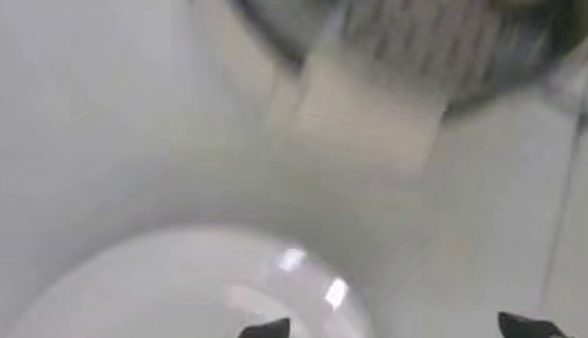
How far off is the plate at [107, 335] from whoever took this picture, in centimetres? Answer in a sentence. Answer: The distance from the camera to the plate at [107, 335] is 41.5 cm.
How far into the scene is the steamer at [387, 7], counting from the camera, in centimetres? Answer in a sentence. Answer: From where the picture was taken, the steamer at [387, 7] is about 35.0 cm away.
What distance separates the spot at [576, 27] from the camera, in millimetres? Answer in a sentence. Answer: The distance between the lens and the spot at [576, 27] is 334 mm.
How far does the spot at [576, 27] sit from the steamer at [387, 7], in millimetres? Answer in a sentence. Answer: A straight line from the steamer at [387, 7] to the spot at [576, 27] would be 131 mm long.
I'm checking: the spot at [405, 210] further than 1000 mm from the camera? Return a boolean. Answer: False
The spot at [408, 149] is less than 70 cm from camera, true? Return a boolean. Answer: True
